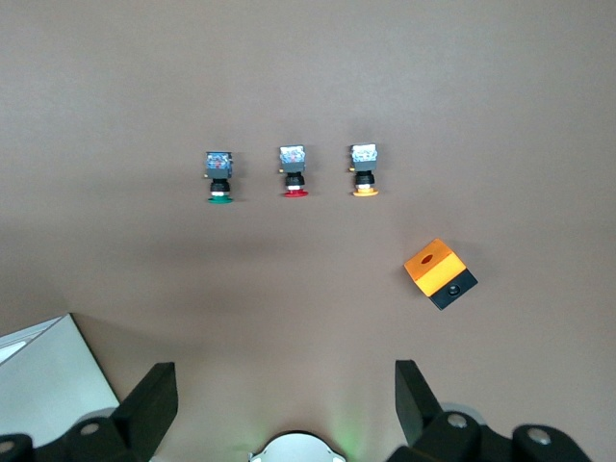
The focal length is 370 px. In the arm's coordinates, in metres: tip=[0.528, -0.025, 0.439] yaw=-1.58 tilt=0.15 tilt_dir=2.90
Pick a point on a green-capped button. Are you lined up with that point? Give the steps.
Green-capped button: pixel (219, 177)
Spot straight below the gripper: (310, 196)
Offset right in the picture ≈ -0.132 m
Offset up in the picture ≈ 0.036 m
Picture right, in the arm's axes = (cos(yaw), sin(yaw)) = (cos(-1.58), sin(-1.58)) = (-0.009, -1.000)
Picture up, in the arm's axes = (-sin(yaw), cos(yaw)) = (1.000, -0.009)
Move = offset right · picture right + offset up · picture up = -0.132 · (-0.009, -1.000) + 0.036 · (1.000, -0.009) = (0.037, 0.132) m
Goal = tip + move = (0.528, -0.025) + (0.037, 0.132) = (0.565, 0.107) m
Length of the move = √(0.037² + 0.132²) = 0.137 m
Lined up (within 0.02 m)? 0.137 ≥ 0.02, so no
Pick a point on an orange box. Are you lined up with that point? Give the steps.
Orange box: pixel (439, 272)
Spot straight below the gripper: (310, 196)
Offset right in the picture ≈ 0.191 m
Offset up in the picture ≈ -0.103 m
Picture right, in the arm's axes = (cos(yaw), sin(yaw)) = (cos(-1.58), sin(-1.58)) = (-0.009, -1.000)
Picture up, in the arm's axes = (-sin(yaw), cos(yaw)) = (1.000, -0.009)
Move = offset right · picture right + offset up · picture up = 0.191 · (-0.009, -1.000) + (-0.103) · (1.000, -0.009) = (-0.105, -0.190) m
Goal = tip + move = (0.528, -0.025) + (-0.105, -0.190) = (0.423, -0.215) m
Length of the move = √((-0.105)² + (-0.190)²) = 0.217 m
Lined up (within 0.02 m)? 0.217 ≥ 0.02, so no
